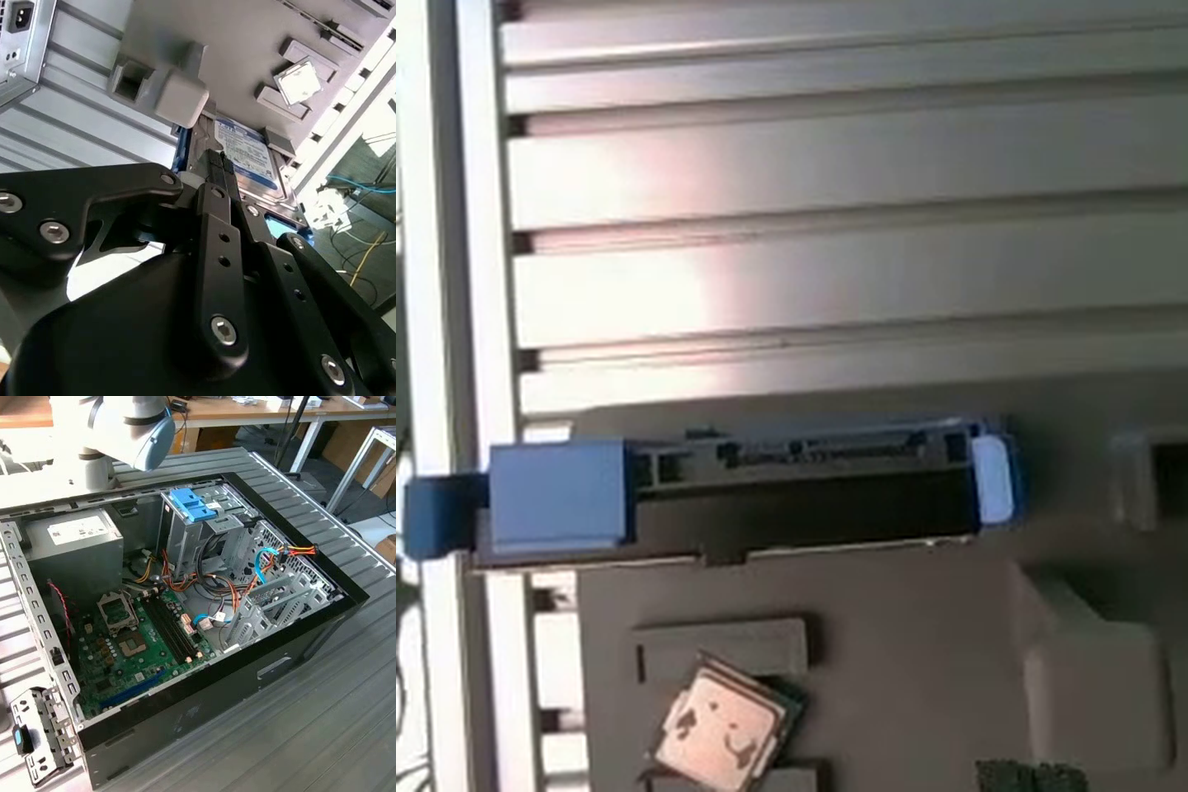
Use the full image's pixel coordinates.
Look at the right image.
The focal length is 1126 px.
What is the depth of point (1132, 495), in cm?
34.0
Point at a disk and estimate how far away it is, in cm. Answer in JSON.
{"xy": [724, 489], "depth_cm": 21.9}
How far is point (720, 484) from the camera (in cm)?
21.9
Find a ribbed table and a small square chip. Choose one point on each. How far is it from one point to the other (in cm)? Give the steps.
Ribbed table: at (982, 58), depth: about 38.0 cm
Small square chip: at (724, 730), depth: about 35.0 cm
Difference in the image plane: about 23.4 cm
Depth difference = 38.0 - 35.0 = 3.0 cm
Straight-line distance = sqrt(difference in the image plane^2 + depth difference^2) = sqrt(23.4^2 + 3.0^2) = 23.6 cm
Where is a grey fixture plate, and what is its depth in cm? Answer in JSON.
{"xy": [893, 643], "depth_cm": 36.4}
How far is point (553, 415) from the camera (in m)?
0.376
